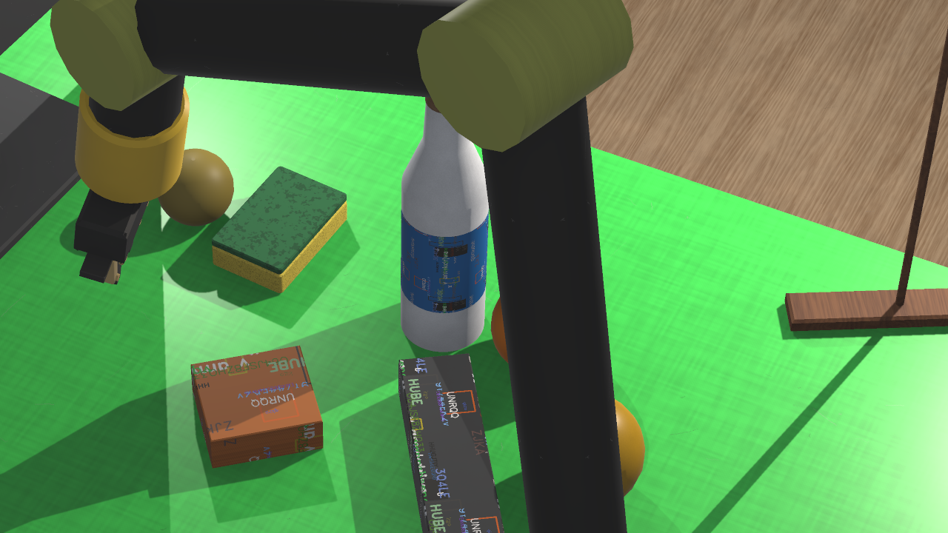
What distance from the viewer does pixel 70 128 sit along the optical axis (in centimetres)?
211.3

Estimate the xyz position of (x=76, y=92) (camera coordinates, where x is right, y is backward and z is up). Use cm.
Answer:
(-30.7, -215.6, 13.5)

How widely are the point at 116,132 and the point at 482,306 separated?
1.558ft

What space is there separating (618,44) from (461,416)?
64.2 centimetres

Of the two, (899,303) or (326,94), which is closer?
(899,303)

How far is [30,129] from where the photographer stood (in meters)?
2.111

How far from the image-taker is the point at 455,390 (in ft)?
6.244

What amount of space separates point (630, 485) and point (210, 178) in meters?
0.399

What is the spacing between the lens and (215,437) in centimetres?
187.6

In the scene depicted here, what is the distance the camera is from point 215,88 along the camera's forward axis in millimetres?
2163

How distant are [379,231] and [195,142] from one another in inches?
6.67

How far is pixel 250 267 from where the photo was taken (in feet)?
6.582

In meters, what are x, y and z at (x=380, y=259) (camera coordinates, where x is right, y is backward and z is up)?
(-0.068, -2.038, 0.005)

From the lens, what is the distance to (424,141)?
6.116 feet

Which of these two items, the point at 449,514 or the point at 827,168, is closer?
the point at 449,514

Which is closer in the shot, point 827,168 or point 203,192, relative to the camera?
point 203,192

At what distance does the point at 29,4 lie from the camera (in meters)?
2.085
